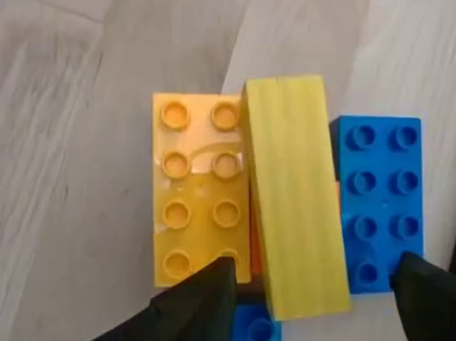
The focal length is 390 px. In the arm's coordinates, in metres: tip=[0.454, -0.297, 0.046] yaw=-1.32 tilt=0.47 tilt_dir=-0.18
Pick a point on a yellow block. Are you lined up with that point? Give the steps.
Yellow block: pixel (298, 194)
Spot straight below the gripper: (309, 266)
Gap right in the image: about -0.004 m
Gap up in the image: about 0.022 m
Image right, in the arm's axes = (cos(yaw), sin(yaw)) = (cos(-1.32), sin(-1.32)) = (0.248, -0.969)
Image up, in the arm's axes = (-sin(yaw), cos(yaw)) = (0.969, 0.248)
Move = gap right * image right + gap up * image up = -0.004 * (0.248, -0.969) + 0.022 * (0.969, 0.248) = (0.020, 0.009) m
New position = tip + move = (0.454, -0.297) + (0.020, 0.009) = (0.474, -0.288) m
Length of the move = sqrt(0.020^2 + 0.009^2) = 0.022 m
Lined up (within 0.02 m)? 0.022 >= 0.02, so no
